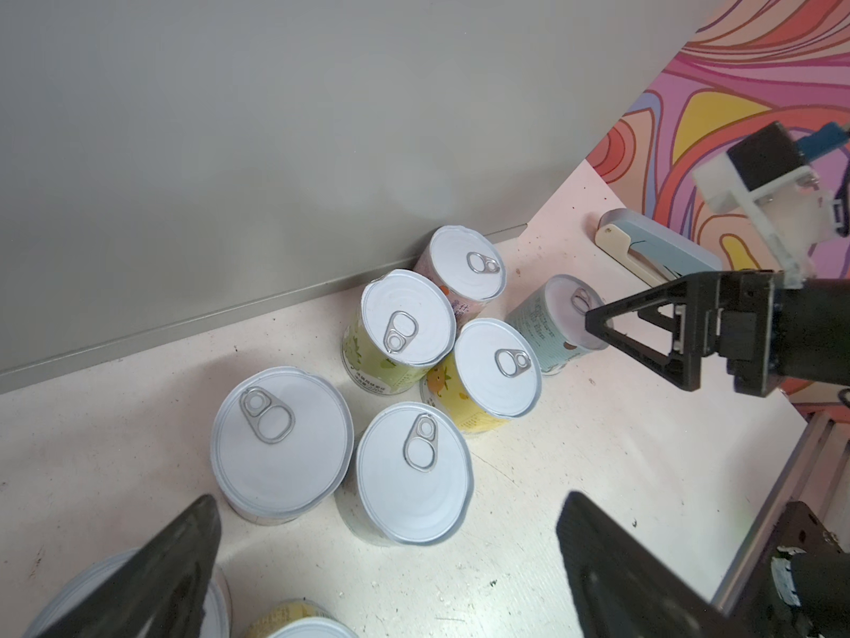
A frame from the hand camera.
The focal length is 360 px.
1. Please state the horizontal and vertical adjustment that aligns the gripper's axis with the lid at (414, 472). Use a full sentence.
The in-plane displacement from the gripper axis to the lid at (414, 472) amounts to 1.6 cm right and 8.4 cm down.
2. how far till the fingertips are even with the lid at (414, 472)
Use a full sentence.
Depth-wise, along the approach, the lid at (414, 472) lies in front of the fingers by 8.6 cm.
